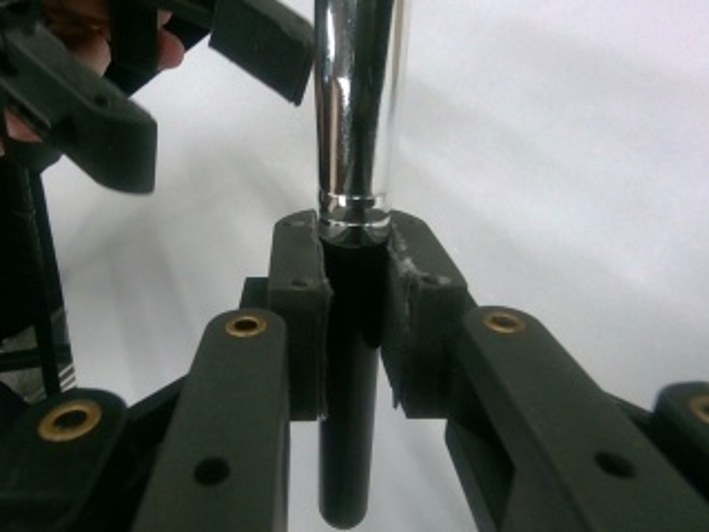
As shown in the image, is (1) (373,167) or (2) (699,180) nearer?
(1) (373,167)

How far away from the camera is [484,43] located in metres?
0.256

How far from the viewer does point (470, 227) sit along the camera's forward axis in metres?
0.193

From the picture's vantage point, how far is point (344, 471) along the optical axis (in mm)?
111

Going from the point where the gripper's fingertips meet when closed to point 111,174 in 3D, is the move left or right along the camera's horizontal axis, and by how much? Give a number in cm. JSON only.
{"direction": "left", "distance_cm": 5.1}

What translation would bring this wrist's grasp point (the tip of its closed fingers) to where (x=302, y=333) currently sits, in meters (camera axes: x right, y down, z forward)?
(-0.007, 0.005, -0.033)

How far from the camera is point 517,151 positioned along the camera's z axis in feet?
0.675

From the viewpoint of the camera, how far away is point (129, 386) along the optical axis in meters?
0.219

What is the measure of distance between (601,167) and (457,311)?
135 mm

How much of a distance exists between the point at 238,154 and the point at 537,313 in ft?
0.662

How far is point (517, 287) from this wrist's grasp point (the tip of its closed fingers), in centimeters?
8.2

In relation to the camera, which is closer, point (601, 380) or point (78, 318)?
point (601, 380)

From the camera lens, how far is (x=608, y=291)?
0.159 m

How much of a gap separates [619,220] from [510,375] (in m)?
0.130

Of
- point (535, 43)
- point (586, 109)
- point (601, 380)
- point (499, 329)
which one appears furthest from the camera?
point (535, 43)

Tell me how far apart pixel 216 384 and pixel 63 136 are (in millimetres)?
74

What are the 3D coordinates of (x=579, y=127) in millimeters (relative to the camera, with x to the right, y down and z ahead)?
(89, -55, 200)

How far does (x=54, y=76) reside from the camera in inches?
3.71

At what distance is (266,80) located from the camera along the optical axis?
0.159m

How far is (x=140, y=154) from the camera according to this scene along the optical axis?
0.328ft

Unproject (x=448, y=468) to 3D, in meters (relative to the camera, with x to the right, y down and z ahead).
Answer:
(0.028, 0.061, 0.147)

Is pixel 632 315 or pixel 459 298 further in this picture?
pixel 632 315

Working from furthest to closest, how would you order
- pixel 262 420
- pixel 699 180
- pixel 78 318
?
pixel 78 318 > pixel 699 180 > pixel 262 420

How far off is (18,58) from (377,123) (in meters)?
0.080

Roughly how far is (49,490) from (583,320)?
0.150 metres

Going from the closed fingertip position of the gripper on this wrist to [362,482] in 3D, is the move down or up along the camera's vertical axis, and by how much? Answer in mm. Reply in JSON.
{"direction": "down", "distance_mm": 45}

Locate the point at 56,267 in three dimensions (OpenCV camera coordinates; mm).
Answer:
(-202, 1, 309)
